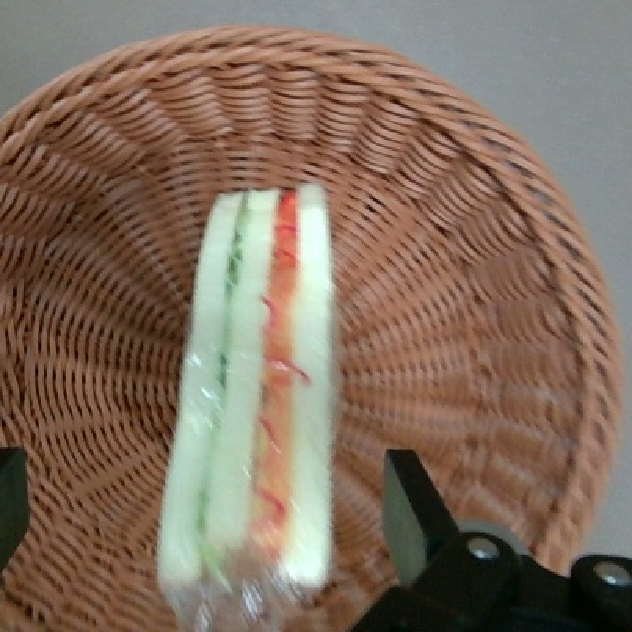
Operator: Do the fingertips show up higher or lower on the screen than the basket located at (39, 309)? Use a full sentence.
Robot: The fingertips are lower in the image.
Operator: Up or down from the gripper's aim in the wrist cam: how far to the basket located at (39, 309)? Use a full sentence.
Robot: Looking through the wrist camera, the vertical separation between the gripper's forward line and the basket is 1.1 centimetres up.
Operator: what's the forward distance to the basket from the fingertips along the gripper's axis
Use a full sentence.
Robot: The approach depth from the fingertips to the basket is about 12.4 centimetres.
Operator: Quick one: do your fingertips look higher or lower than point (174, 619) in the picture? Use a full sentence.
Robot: The fingertips are higher in the picture.
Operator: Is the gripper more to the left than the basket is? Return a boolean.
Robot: False
